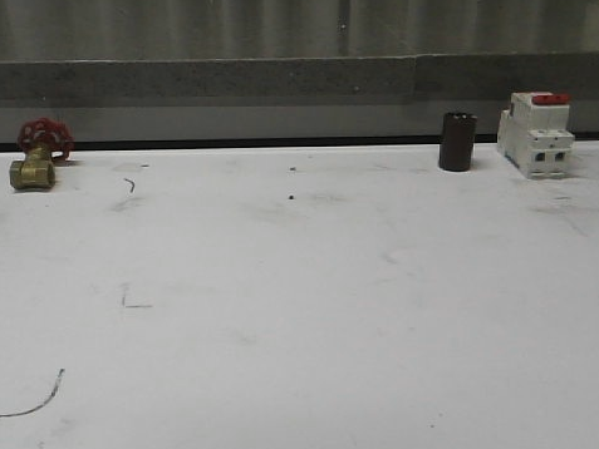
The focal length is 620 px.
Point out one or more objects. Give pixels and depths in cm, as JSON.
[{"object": "brass valve red handwheel", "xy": [40, 137], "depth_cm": 60.2}, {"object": "dark brown pipe coupling", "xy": [457, 142], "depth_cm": 57.7}]
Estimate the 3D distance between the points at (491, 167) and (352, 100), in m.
0.154
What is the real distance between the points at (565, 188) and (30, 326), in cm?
46.4
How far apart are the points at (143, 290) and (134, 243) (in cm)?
6.7
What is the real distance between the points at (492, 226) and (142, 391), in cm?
31.4
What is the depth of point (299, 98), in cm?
63.8
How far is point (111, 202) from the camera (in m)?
0.547
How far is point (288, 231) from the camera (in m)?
0.496
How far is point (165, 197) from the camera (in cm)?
55.5
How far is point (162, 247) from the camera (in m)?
0.473
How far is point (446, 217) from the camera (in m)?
0.510
